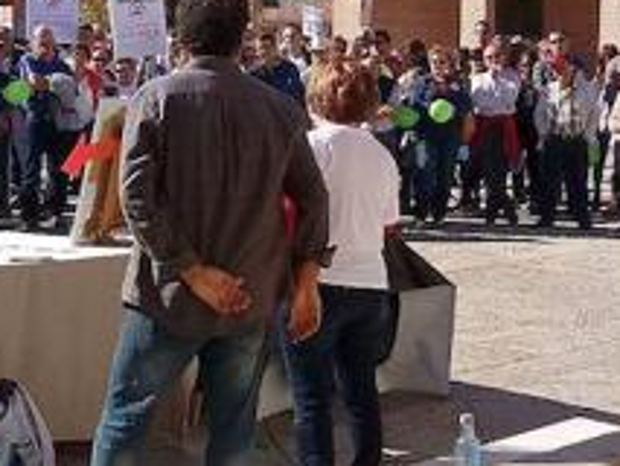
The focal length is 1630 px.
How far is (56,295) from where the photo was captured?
20.4 ft

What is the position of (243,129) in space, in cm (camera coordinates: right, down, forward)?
(-20, -30, 479)

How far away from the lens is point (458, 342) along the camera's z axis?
9.42 m

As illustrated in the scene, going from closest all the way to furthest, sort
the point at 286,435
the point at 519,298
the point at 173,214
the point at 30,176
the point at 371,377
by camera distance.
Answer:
the point at 173,214 < the point at 371,377 < the point at 286,435 < the point at 519,298 < the point at 30,176

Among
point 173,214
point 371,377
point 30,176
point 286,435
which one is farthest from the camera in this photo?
point 30,176

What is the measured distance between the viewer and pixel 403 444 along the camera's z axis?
22.5ft

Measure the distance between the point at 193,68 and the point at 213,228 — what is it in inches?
19.0

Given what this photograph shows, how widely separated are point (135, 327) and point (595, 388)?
3916mm

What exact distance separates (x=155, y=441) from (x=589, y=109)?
32.2 feet

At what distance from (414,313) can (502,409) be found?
1.99 ft

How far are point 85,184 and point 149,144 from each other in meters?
2.05

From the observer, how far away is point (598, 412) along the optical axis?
7.63 meters

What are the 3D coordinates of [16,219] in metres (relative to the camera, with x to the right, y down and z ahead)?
(-2.80, -0.13, 15.39)

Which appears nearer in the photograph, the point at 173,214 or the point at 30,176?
the point at 173,214

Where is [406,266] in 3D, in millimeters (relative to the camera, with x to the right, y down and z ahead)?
(437, 154, 7490)

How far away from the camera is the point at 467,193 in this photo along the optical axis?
684 inches

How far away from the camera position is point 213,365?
4.97 meters

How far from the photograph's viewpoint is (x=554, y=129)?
52.2 feet

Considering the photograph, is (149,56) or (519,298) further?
(149,56)

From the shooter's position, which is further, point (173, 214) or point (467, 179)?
point (467, 179)

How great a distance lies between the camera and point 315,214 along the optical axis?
5022 mm

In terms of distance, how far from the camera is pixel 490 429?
718 cm

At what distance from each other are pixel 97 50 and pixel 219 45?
495 inches
